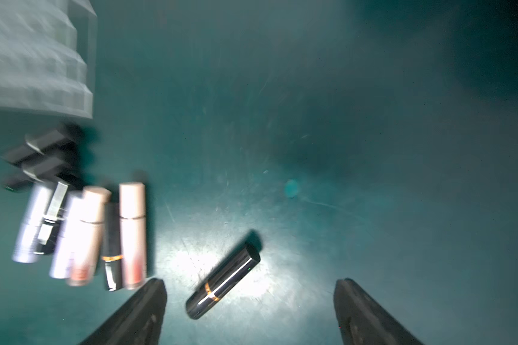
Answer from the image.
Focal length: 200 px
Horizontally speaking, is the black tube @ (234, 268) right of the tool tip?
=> No
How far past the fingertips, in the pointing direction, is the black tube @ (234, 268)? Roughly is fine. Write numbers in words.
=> Sixty-two millimetres
